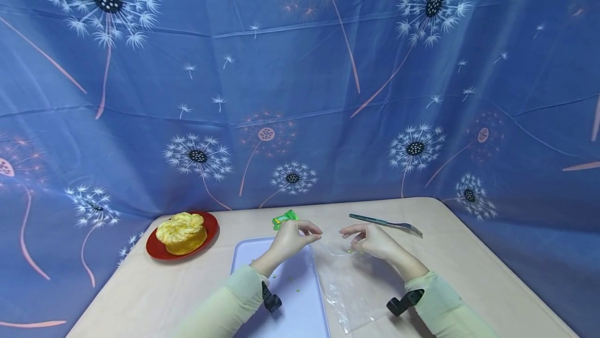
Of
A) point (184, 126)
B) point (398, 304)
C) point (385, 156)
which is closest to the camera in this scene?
point (398, 304)

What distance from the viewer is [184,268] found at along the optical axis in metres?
0.590

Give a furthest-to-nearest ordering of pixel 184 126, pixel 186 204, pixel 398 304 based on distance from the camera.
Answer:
1. pixel 186 204
2. pixel 184 126
3. pixel 398 304

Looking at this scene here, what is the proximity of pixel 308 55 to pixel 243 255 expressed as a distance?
1.859ft

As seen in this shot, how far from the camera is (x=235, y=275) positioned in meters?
0.402

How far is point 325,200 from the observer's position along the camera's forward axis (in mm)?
748

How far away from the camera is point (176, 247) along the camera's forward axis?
0.608 meters

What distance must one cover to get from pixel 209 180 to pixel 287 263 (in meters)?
0.350

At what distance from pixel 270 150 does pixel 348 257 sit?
377mm

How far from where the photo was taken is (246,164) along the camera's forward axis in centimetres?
61.2

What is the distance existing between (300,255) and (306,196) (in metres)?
0.216

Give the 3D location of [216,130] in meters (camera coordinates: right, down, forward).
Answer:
(-0.194, -0.107, 0.537)

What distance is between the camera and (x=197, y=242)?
65.2 cm

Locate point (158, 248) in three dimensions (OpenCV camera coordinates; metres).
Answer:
(-0.390, 0.252, 0.624)

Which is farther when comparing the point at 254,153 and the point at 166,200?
the point at 166,200

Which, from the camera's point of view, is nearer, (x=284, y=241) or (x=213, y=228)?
(x=284, y=241)

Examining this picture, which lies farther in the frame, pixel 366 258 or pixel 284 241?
pixel 366 258

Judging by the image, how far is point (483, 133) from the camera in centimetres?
55.4

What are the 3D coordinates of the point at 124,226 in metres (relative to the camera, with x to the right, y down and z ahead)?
(-0.502, 0.187, 0.644)

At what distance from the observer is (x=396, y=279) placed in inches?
20.67

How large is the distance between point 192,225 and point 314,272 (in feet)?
1.218

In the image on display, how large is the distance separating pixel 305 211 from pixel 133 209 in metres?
0.547

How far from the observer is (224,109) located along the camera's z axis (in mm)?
500
